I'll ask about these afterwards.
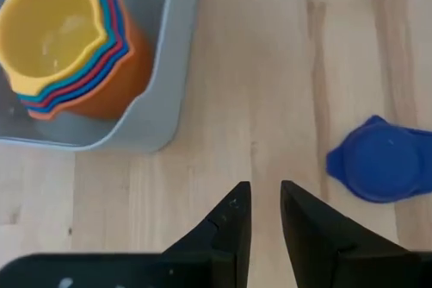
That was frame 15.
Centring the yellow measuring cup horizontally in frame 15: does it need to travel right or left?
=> right
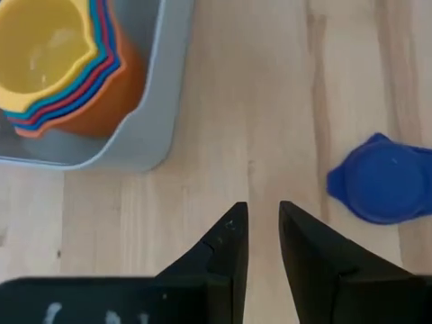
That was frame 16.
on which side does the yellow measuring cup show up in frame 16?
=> left
